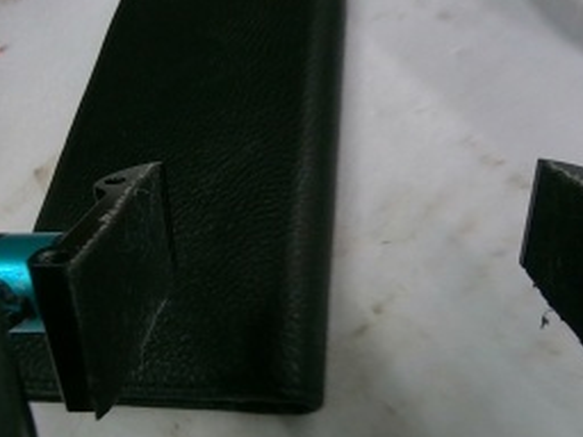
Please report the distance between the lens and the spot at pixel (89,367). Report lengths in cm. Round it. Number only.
7
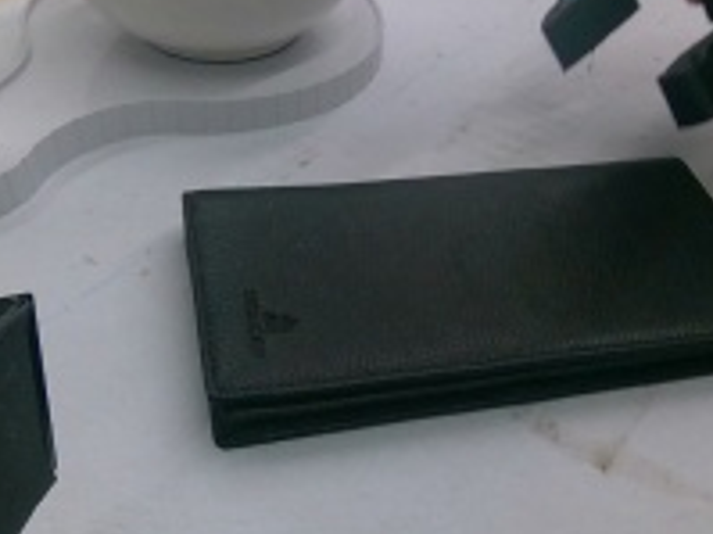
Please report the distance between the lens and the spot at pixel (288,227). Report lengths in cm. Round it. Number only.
25
